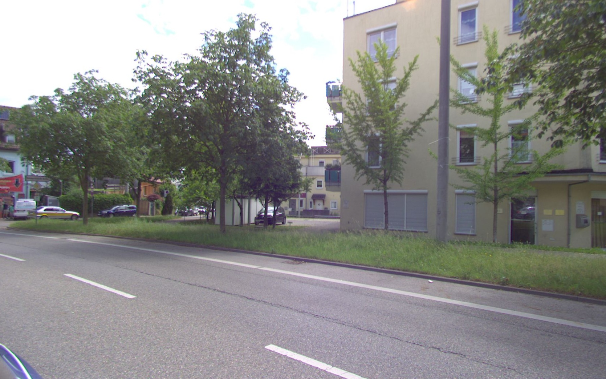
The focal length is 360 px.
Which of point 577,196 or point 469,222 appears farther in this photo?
point 469,222

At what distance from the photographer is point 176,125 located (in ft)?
47.1

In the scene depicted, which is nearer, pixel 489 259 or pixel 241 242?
pixel 489 259

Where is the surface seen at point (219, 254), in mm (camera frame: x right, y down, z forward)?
(-2596, 1976, 11332)

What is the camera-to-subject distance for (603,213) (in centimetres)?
1512

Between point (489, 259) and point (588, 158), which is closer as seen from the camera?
point (489, 259)

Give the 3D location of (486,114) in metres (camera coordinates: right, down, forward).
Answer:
(6.98, -2.76, 13.59)

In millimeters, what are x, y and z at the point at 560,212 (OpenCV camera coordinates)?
(10819, 913, 14931)

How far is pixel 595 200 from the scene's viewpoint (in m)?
15.3

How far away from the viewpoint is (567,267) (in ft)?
23.9

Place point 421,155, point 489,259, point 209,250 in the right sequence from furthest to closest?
1. point 421,155
2. point 209,250
3. point 489,259

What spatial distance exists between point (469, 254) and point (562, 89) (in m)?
4.11

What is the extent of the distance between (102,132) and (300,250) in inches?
692

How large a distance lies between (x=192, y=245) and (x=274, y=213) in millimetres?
10707

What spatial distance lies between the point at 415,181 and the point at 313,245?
9251 millimetres

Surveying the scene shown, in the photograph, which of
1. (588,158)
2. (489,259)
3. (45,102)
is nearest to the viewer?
(489,259)

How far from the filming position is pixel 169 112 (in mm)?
12475

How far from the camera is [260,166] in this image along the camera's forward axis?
1376 cm

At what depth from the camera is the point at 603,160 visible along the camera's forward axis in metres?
15.2

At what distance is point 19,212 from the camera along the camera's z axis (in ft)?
117

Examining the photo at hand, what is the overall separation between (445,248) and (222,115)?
9.36m

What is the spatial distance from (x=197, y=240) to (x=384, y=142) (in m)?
8.94

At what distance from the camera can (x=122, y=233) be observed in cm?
1729
